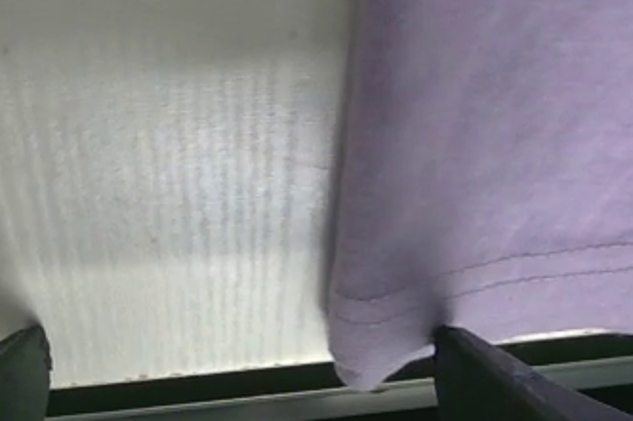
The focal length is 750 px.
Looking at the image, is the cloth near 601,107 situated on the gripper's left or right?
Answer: Right, that's it.
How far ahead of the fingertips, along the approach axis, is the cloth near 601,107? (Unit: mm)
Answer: 14 mm.
